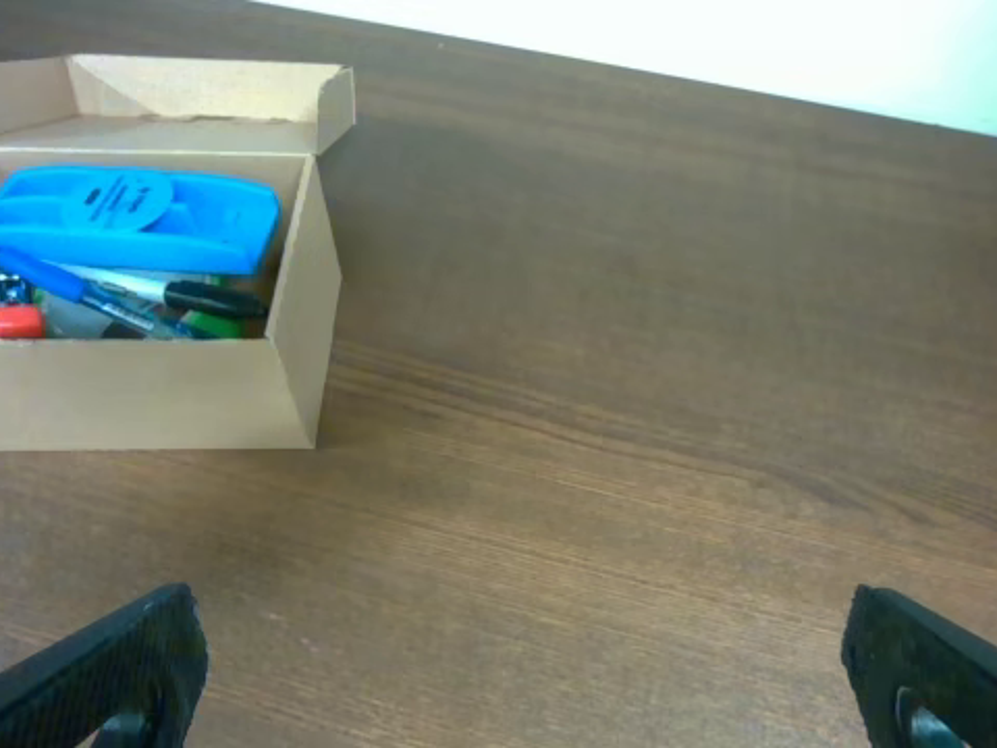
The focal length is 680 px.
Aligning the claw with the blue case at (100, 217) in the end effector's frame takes 0.218 m to the left and 0.002 m up.
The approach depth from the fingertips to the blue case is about 0.265 m.
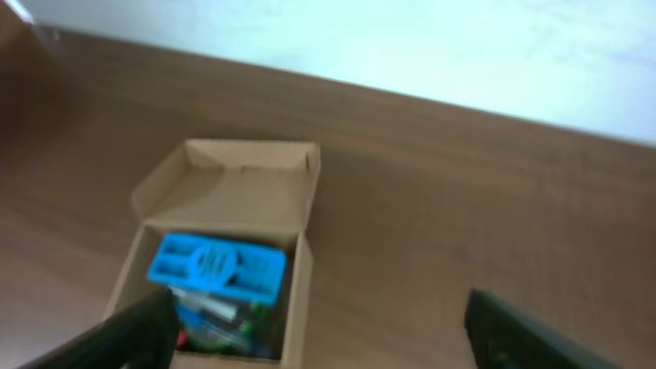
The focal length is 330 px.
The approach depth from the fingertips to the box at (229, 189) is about 0.323 m.
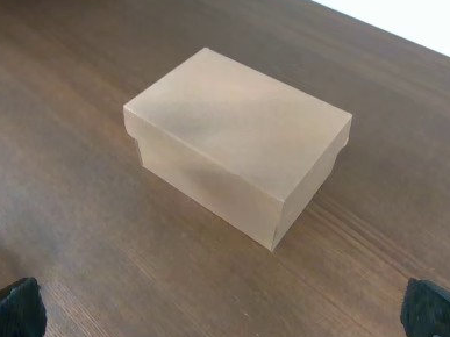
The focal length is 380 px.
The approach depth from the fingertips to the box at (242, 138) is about 0.268 m.
